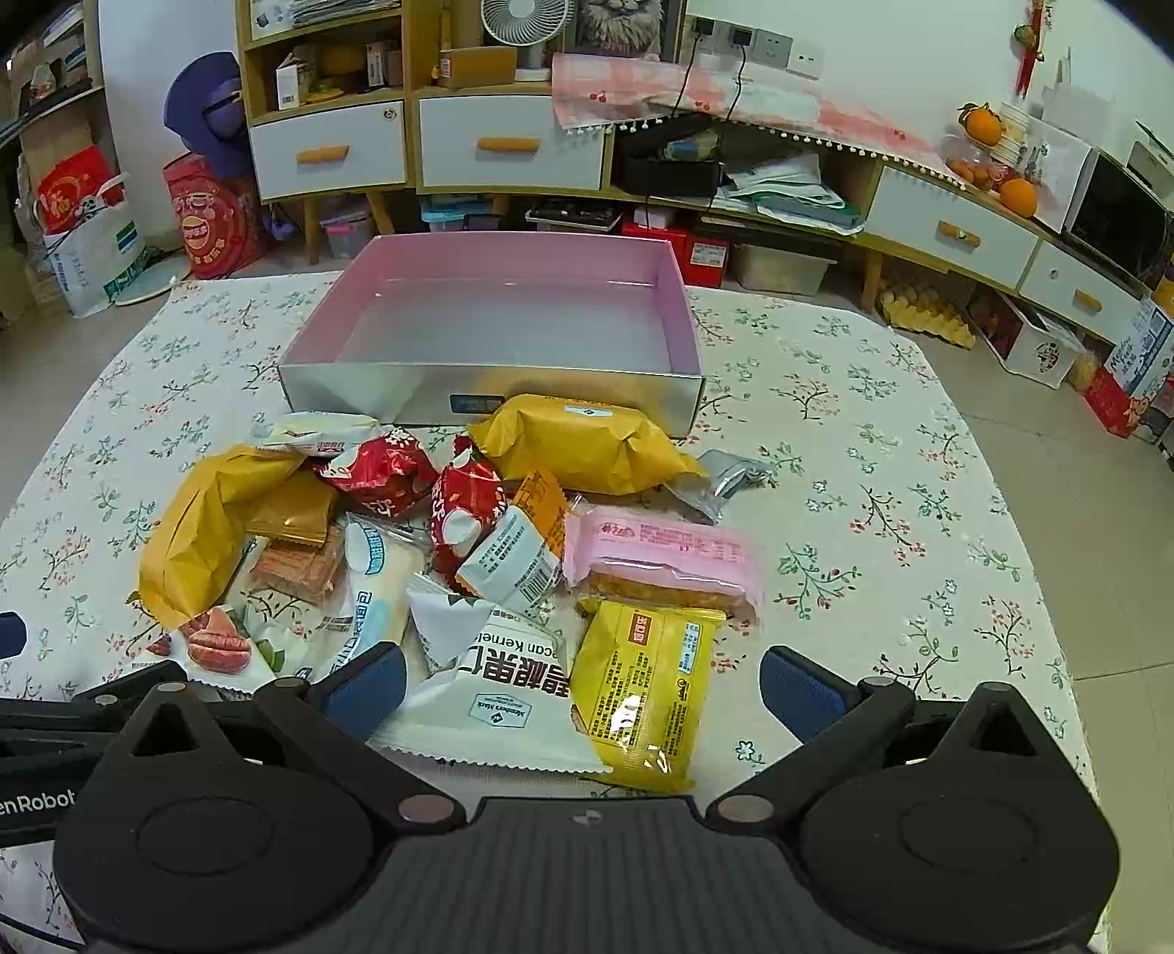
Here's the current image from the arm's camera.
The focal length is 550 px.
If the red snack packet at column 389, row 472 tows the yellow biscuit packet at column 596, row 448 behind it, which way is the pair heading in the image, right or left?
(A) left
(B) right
A
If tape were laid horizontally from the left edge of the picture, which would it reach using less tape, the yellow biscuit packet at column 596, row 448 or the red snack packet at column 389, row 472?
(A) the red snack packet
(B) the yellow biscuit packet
A
